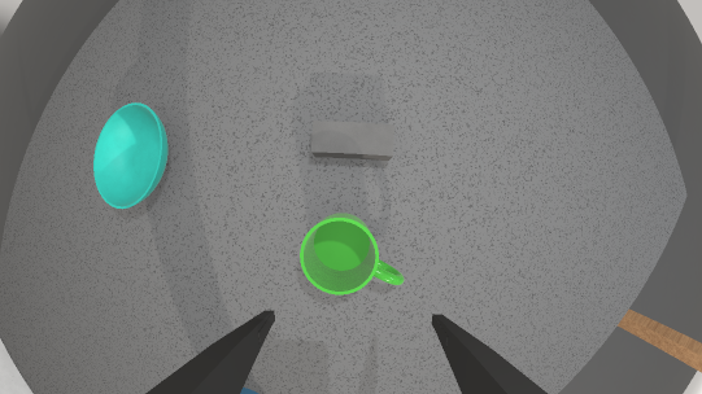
The displacement from the fingertips to the bowl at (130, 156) in the end-effector frame is twelve inches left, five inches up and seven inches forward.
Measured along the approach axis, the fingertips are short of the mug by seven inches.
Lining the jaws up with the spot at (177, 349) requires a translation of ten inches left and six inches down.
